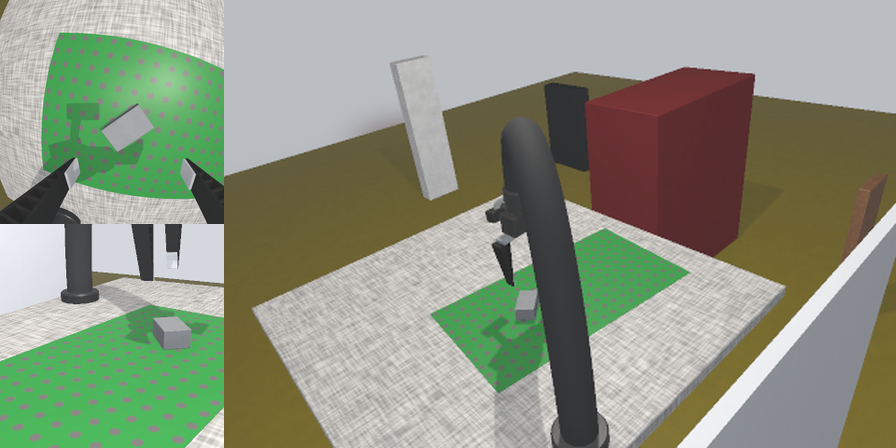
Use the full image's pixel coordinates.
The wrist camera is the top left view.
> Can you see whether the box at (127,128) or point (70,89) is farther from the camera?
point (70,89)
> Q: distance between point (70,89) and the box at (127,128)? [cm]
11.7 centimetres
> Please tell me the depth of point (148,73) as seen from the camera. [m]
0.193 metres
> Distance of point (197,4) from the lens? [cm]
15.6 centimetres
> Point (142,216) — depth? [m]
0.236 metres
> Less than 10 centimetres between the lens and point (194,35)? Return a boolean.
false
